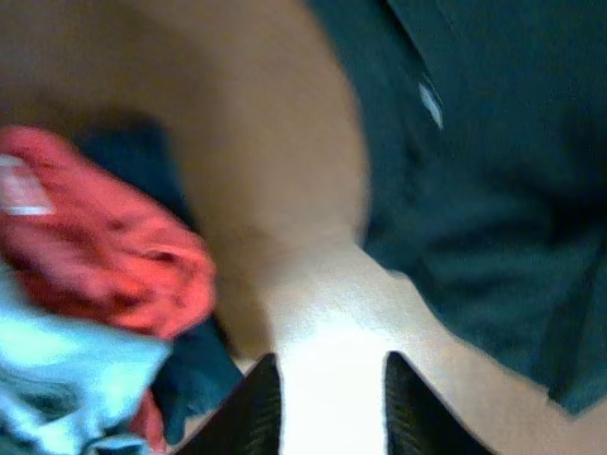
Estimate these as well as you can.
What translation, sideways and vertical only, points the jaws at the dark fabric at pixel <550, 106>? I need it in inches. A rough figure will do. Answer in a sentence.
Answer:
The horizontal and vertical correction to target the dark fabric at pixel <550, 106> is 4 inches right and 2 inches up.
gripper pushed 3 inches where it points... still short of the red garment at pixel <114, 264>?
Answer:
Yep.
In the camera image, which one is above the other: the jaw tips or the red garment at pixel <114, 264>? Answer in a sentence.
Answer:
In the camera image, the red garment at pixel <114, 264> is above the jaw tips.
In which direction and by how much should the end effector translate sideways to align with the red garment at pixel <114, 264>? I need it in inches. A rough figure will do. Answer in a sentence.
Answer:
The side offset from the fingertips to the red garment at pixel <114, 264> works out to 5 inches left.
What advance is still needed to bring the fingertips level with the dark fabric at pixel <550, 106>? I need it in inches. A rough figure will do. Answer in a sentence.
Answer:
The forward distance from the fingertips along the gripper's pointing direction to the dark fabric at pixel <550, 106> is 5 inches.
